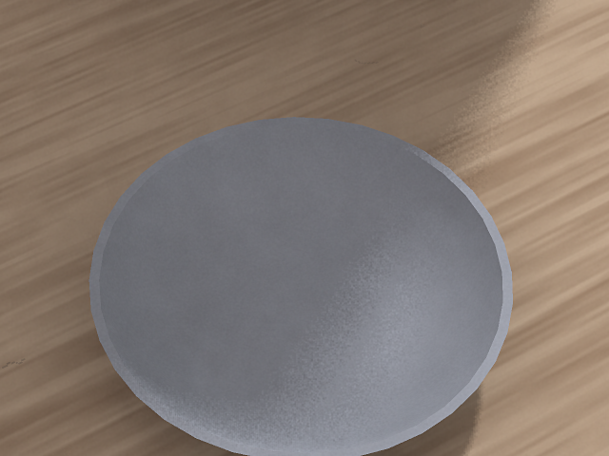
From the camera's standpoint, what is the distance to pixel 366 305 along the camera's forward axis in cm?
52.0

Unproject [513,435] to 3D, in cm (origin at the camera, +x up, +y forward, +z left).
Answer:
(-6.2, 49.7, -6.3)

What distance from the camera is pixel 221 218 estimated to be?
0.535 m

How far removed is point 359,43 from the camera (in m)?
0.594

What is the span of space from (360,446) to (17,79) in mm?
198

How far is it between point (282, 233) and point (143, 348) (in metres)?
0.066

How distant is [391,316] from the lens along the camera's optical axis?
517mm

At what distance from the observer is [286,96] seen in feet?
1.894

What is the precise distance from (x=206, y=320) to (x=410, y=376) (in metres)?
0.066

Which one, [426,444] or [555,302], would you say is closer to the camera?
[426,444]

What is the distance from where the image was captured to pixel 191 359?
504mm

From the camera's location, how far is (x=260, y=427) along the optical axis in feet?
1.595

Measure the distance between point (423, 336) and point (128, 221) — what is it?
0.323 ft

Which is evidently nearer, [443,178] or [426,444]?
[426,444]

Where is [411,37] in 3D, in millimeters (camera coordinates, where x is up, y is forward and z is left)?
(69, 596, -39)

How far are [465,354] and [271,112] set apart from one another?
125 millimetres

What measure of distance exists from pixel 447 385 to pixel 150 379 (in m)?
0.087

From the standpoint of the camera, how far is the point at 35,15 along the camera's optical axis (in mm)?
598

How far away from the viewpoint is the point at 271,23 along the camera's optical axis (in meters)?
0.599

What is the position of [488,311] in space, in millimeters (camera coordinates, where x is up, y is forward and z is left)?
(-25, 501, -56)
